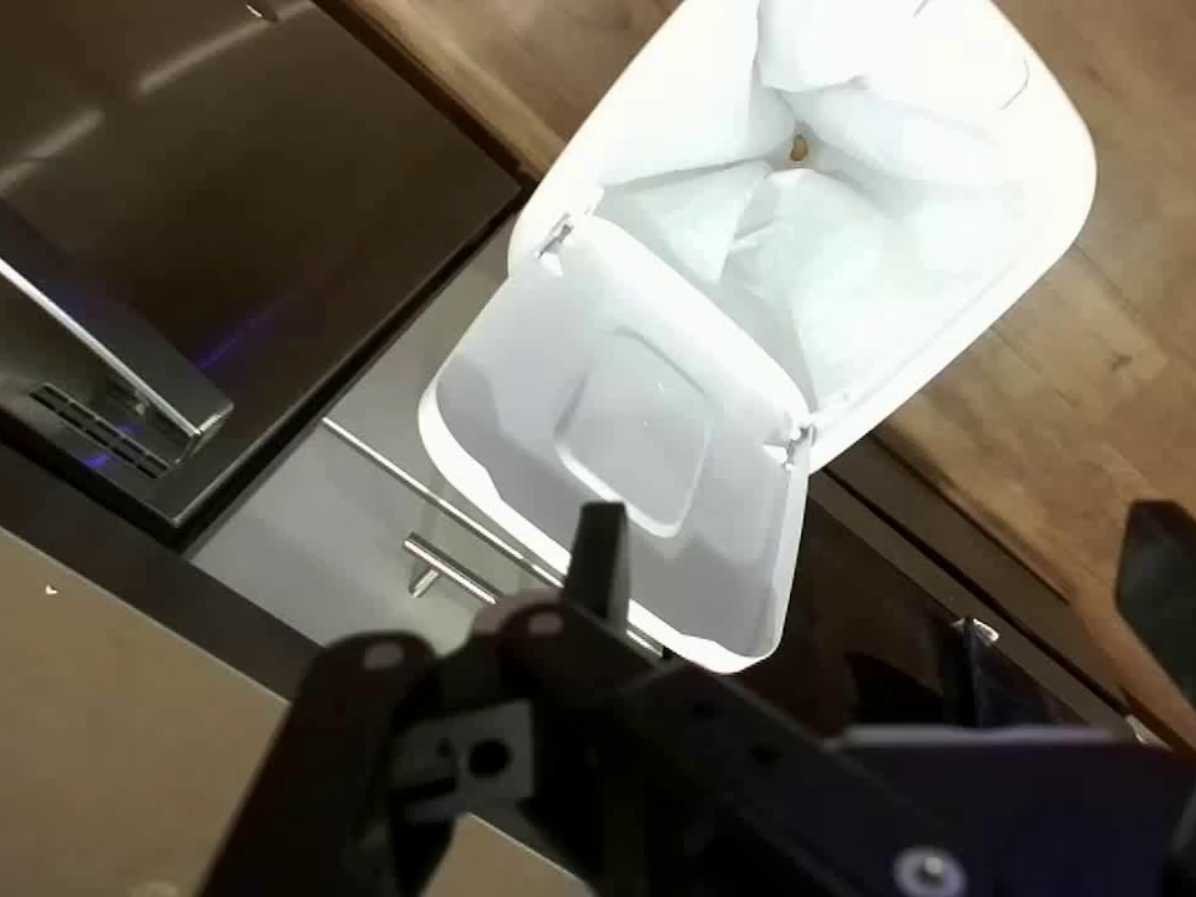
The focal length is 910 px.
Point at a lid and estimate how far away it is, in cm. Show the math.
Location: (607, 396)
Opposite edges: (480, 315), (794, 559)
Size in the image = √((794 − 480)² + (559 − 315)²) = 398 px
Physical size ≈ 27.0 cm
Distance from the camera = focal length × physical size / size in the image = 910 × 27.0 / 398 = 61.7 cm
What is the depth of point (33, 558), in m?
0.41
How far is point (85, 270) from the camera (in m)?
0.48
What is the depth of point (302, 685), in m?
0.11
